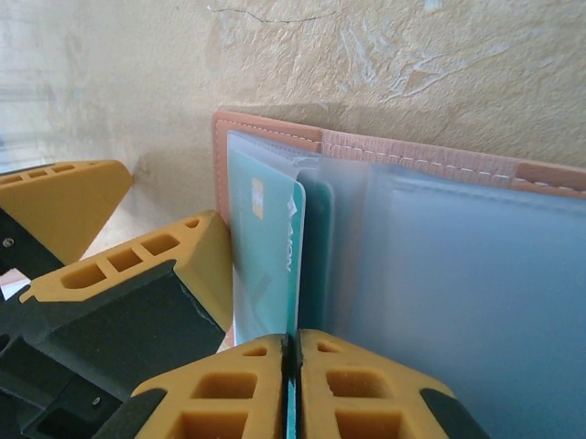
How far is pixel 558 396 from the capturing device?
0.07m

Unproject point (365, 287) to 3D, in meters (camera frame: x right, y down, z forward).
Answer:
(0.020, 0.019, 0.095)

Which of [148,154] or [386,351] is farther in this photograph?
[148,154]

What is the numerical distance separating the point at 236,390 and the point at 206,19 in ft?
0.38

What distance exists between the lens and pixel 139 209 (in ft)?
0.69

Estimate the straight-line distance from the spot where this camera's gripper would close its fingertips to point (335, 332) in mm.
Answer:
19

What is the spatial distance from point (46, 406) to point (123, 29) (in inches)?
6.29

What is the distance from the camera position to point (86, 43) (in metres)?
0.21

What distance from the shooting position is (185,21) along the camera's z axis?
133 millimetres

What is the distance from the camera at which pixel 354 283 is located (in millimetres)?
98

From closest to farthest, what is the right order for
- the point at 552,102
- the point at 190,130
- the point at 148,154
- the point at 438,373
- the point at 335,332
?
the point at 552,102
the point at 438,373
the point at 335,332
the point at 190,130
the point at 148,154

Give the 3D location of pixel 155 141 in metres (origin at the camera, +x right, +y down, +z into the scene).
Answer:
(-0.066, -0.037, 0.175)

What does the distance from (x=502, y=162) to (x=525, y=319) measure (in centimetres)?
3.1

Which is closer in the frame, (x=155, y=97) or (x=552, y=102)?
(x=552, y=102)

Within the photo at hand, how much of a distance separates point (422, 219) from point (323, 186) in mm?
28

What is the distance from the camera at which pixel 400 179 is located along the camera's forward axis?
0.08 m

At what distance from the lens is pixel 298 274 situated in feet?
0.33

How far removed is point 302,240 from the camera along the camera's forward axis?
4.13 inches

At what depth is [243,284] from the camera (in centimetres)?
13.1

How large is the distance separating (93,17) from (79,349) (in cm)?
18.2

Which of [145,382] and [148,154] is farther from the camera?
[148,154]

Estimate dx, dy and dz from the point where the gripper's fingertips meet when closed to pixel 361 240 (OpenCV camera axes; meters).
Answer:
(0.017, -0.028, -0.001)

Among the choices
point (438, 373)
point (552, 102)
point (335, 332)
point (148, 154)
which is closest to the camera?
point (552, 102)

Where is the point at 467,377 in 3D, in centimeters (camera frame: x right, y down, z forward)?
(4.0, 3.6, 8.1)

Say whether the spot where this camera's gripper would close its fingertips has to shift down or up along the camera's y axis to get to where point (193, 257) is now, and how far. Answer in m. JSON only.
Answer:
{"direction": "up", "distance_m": 0.022}

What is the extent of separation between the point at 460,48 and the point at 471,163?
2.3 centimetres

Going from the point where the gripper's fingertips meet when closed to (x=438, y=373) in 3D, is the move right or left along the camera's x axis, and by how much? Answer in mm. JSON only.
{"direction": "right", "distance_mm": 35}
